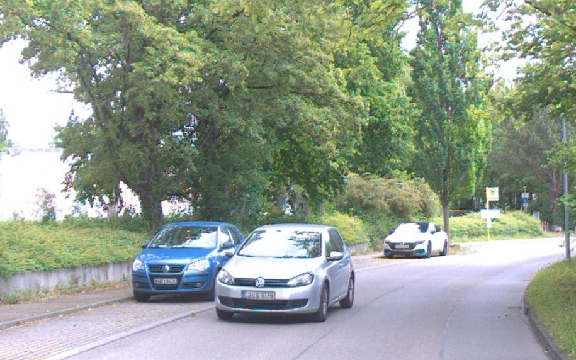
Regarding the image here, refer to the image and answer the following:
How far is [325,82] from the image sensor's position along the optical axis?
28.6 metres

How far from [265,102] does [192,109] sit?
2021 millimetres

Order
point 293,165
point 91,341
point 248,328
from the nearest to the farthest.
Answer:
point 91,341 < point 248,328 < point 293,165

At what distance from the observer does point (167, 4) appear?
24.7m

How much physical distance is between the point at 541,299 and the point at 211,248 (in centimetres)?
637

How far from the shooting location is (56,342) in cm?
1284

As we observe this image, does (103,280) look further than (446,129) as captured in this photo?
No

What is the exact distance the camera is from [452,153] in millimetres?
47415

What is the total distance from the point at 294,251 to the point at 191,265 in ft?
6.40

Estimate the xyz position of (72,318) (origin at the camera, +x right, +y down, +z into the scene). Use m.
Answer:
(-3.42, 2.11, 16.39)

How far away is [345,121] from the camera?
28566mm

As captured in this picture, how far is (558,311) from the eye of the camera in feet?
52.0

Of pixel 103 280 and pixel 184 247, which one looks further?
pixel 103 280

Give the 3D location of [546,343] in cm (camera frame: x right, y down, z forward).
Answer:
(345, 208, 1333)

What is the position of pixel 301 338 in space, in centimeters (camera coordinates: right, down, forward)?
(19, 206, 1375)

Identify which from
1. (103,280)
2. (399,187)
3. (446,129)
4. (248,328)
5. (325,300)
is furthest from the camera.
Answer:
(399,187)

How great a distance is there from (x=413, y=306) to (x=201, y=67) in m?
8.10

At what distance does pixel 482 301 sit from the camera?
66.1 feet

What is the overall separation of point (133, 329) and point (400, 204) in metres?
36.8

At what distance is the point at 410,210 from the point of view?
51114 millimetres

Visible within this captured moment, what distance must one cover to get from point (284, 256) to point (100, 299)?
14.1 feet

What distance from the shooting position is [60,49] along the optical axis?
25189 millimetres
